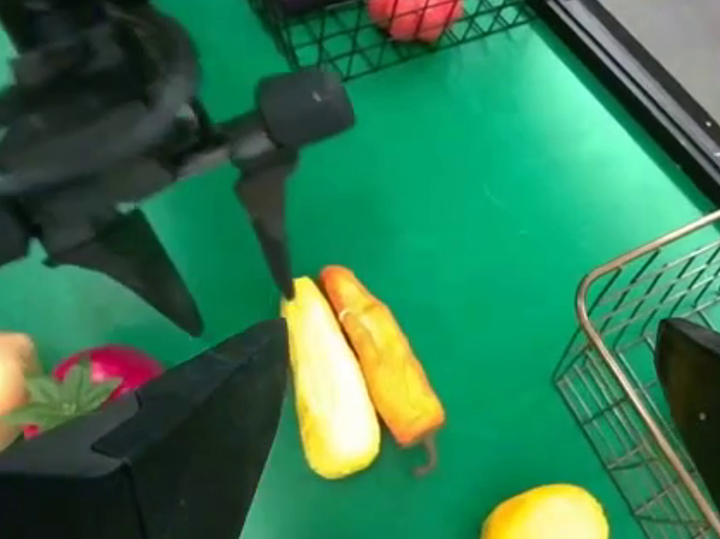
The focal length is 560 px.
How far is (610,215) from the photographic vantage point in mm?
407

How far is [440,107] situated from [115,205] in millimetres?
273

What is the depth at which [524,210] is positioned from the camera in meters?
0.408

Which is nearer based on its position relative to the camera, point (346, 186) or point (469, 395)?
point (469, 395)

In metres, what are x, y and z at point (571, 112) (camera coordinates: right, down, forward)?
(0.181, -0.135, 0.455)

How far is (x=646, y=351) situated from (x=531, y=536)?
0.529ft

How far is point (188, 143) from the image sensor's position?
0.847 feet

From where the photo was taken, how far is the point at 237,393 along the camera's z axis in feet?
0.284

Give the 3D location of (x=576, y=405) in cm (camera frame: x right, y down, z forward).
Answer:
(13.7, 8.6, 33.9)

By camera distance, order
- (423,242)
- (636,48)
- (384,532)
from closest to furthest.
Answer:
1. (384,532)
2. (423,242)
3. (636,48)

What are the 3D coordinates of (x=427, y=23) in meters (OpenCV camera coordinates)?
(0.055, -0.201, 0.445)

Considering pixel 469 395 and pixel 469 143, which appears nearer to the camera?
pixel 469 395

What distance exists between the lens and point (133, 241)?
28.7 cm

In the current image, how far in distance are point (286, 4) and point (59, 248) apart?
1.028ft

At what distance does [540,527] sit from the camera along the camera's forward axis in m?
0.268

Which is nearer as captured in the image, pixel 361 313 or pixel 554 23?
pixel 361 313

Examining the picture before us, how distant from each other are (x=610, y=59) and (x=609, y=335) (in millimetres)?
261

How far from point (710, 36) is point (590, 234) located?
1931 millimetres

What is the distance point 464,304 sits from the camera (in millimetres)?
370

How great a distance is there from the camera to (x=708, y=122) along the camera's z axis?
1596 mm

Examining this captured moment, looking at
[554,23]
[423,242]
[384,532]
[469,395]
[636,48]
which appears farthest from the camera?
[636,48]

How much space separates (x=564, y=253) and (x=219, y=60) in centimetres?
31.5

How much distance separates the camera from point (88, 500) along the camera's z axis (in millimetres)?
57
